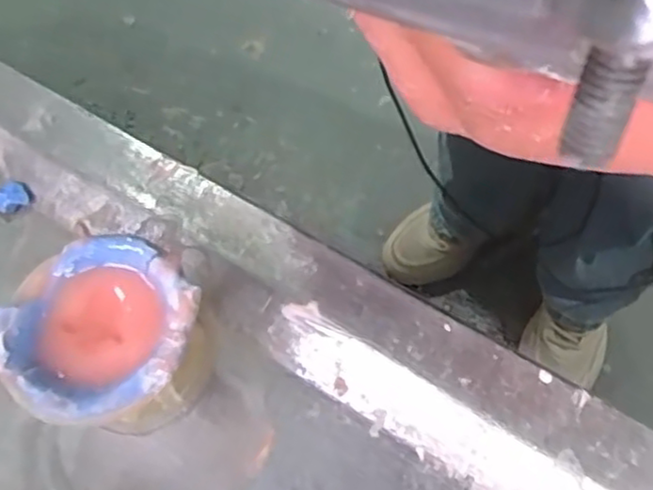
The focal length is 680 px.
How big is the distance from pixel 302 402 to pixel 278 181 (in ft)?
3.018

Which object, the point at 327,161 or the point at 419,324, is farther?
the point at 327,161

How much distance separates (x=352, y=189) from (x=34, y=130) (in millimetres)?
849

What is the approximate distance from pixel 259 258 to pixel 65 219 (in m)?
0.065

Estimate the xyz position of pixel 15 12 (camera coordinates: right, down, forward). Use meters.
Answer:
(-0.603, -0.453, 1.364)

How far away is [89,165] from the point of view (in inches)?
8.57

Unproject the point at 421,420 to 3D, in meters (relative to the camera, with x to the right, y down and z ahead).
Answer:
(0.025, 0.047, 0.180)

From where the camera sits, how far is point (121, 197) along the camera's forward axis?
0.697ft

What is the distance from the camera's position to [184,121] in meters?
1.153

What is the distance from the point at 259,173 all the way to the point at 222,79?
0.198 m

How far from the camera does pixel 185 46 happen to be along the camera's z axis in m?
1.213

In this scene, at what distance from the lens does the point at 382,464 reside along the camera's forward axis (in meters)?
0.180

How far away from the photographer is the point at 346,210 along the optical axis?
105.1 cm

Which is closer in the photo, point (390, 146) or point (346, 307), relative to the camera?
point (346, 307)

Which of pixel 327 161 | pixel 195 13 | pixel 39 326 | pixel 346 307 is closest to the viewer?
pixel 39 326

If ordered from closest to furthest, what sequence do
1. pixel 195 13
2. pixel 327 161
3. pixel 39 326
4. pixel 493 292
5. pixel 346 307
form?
pixel 39 326 < pixel 346 307 < pixel 493 292 < pixel 327 161 < pixel 195 13

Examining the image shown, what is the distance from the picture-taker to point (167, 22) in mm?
1231

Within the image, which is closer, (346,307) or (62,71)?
(346,307)

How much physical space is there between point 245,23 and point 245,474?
1.141 meters

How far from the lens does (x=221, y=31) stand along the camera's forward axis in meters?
1.226

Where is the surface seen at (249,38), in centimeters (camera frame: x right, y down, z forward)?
(-13.3, -36.2, 119.3)

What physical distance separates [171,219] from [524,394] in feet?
0.372

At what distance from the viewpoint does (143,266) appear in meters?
0.172
